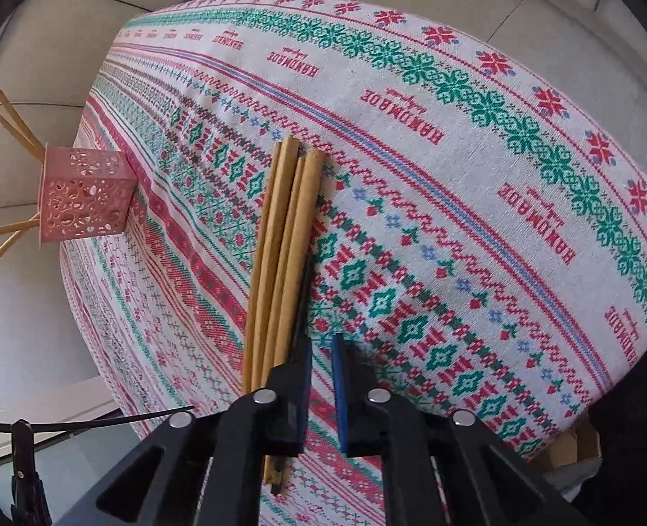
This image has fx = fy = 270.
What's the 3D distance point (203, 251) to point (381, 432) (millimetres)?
143

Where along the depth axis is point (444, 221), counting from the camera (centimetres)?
9.6

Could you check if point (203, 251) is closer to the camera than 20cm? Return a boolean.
true

